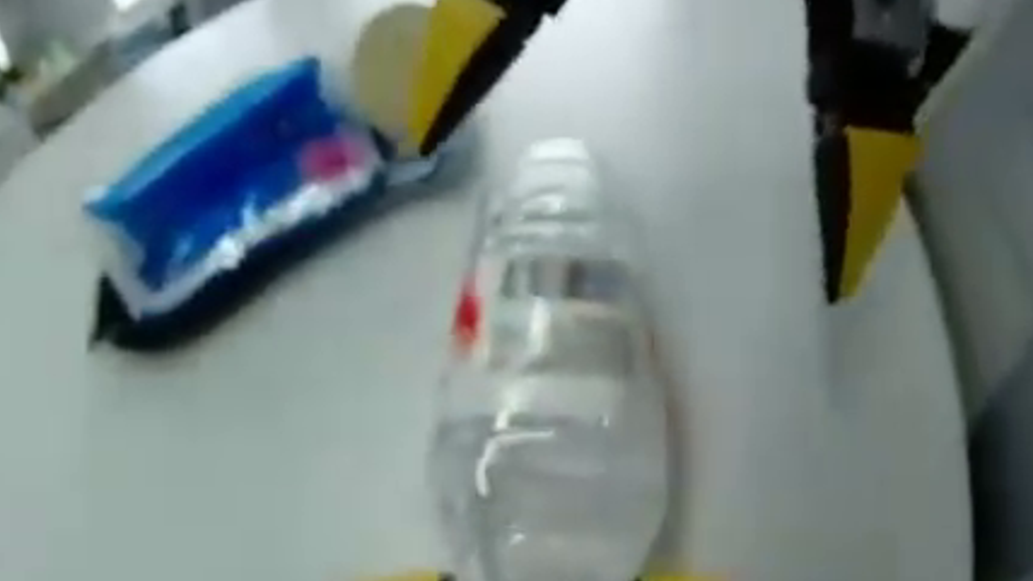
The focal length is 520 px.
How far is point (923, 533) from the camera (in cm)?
12.5
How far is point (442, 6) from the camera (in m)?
0.116
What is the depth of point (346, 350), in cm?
18.7
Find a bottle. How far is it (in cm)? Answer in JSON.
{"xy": [549, 464], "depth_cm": 10.4}
